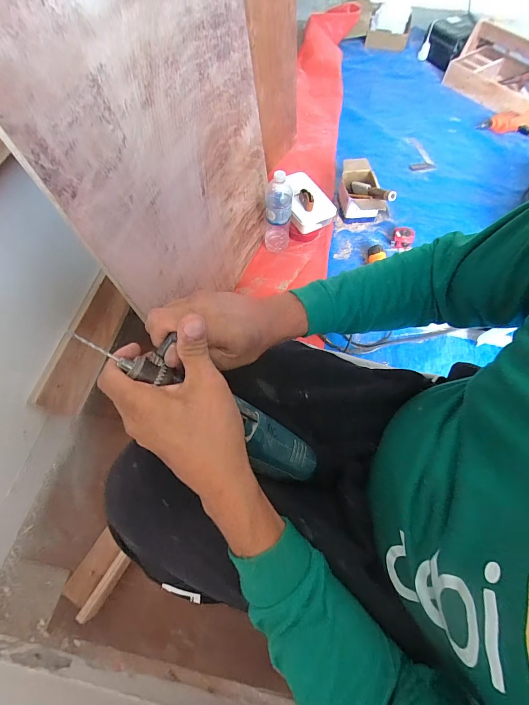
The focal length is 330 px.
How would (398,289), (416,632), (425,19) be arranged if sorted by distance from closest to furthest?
(416,632)
(398,289)
(425,19)

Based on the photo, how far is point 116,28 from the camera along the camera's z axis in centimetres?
43.3

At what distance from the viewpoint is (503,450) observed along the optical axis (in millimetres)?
240

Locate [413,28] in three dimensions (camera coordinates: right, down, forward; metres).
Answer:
(0.677, -1.472, 1.485)

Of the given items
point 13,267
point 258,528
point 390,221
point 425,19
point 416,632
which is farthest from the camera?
point 425,19

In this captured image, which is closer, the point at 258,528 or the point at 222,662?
the point at 258,528

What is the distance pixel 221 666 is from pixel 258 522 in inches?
22.74

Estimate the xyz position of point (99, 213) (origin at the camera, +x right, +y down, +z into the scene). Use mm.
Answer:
(-248, -210, 493)

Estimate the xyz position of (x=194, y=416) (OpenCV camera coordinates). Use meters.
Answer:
(-0.054, 0.050, 0.255)

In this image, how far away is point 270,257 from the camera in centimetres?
102.3

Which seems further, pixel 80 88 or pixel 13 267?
pixel 13 267

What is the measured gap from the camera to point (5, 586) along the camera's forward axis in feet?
2.10

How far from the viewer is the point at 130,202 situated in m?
0.54

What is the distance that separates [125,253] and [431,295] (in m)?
0.48

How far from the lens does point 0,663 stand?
20.02 inches

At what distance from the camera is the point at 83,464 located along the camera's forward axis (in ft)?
2.44

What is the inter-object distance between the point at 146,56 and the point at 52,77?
166 mm

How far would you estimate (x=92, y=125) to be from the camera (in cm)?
44.3

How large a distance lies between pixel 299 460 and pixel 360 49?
197.0cm

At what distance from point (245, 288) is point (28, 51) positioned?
646 millimetres

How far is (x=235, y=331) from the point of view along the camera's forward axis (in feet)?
1.01

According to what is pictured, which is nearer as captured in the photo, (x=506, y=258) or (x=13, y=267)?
(x=506, y=258)

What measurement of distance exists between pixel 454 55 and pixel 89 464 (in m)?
2.14
